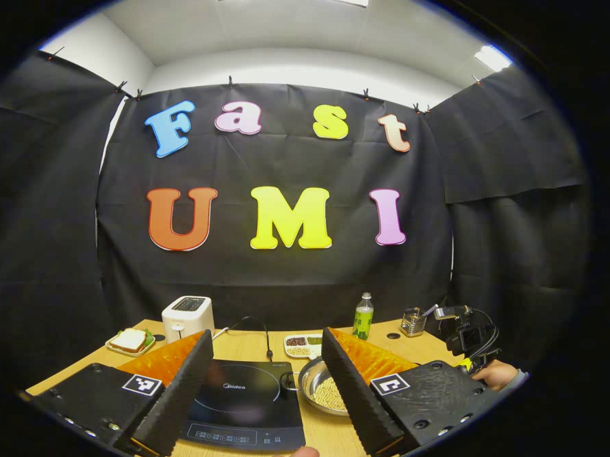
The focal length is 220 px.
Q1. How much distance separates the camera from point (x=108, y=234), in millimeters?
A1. 640 mm

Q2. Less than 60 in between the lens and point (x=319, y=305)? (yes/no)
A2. yes

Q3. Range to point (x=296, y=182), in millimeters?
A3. 908 mm

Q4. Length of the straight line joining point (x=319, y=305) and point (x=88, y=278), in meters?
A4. 1.002 m

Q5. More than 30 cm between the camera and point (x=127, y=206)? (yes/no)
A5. yes

